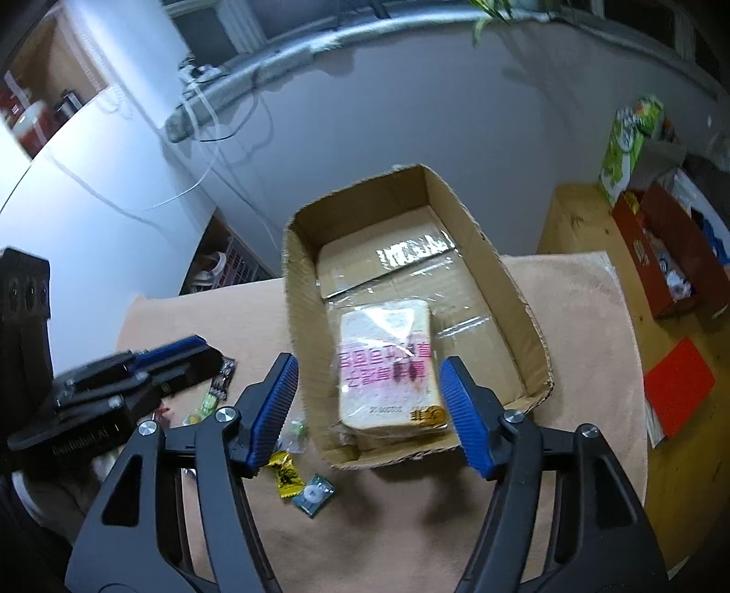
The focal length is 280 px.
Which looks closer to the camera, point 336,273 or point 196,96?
point 336,273

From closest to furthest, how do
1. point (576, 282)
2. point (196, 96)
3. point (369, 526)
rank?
point (369, 526), point (576, 282), point (196, 96)

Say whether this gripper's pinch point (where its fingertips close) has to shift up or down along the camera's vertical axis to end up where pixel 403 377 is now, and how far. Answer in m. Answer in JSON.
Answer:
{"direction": "down", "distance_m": 0.029}

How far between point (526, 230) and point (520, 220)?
52mm

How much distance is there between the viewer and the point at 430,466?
7.62 inches

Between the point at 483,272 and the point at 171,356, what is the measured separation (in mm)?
249

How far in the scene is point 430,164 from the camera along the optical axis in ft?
1.955

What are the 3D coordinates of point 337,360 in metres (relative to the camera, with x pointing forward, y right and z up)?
(0.261, -0.028, -0.069)

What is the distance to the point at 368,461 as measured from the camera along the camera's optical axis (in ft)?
0.537

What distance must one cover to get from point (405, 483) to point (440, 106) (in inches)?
23.81

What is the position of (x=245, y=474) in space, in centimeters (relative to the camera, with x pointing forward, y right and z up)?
(5.9, -3.3, -5.1)

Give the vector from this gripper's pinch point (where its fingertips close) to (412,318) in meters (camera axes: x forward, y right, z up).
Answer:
(0.093, 0.036, 0.012)

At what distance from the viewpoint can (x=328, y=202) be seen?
0.982 feet

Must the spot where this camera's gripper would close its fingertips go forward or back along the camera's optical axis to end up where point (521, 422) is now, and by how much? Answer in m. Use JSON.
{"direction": "back", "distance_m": 0.062}

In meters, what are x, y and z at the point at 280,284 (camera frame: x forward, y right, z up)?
(0.338, -0.107, 0.005)

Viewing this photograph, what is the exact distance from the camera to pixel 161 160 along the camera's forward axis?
523mm

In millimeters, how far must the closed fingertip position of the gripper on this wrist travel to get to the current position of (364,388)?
82

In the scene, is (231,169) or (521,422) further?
(231,169)

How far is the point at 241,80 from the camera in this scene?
1.358ft

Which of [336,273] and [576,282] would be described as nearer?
[576,282]

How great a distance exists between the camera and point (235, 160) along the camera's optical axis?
0.604 metres

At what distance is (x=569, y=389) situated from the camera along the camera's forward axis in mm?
185

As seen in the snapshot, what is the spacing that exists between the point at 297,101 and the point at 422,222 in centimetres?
40.5

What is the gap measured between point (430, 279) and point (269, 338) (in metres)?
0.185

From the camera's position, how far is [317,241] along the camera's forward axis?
33.2cm

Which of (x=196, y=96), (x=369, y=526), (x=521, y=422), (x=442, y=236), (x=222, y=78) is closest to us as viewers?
(x=521, y=422)

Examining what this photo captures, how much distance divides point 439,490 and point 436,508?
0.018m
